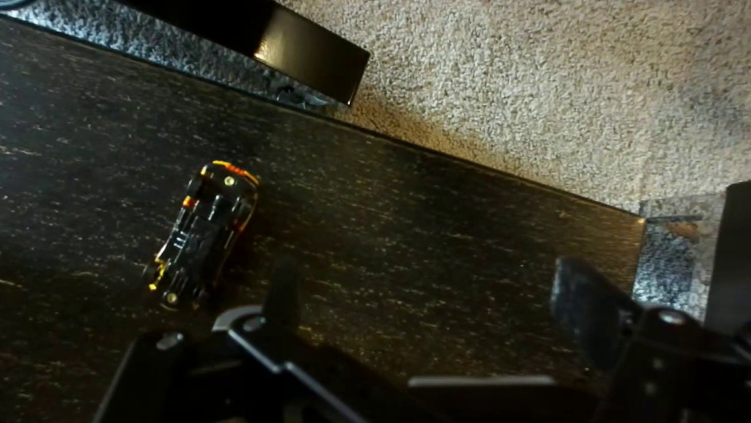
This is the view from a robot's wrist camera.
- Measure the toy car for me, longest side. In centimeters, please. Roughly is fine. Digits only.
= 8
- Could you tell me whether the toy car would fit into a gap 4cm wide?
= yes
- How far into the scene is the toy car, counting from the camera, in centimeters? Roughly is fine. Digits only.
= 22
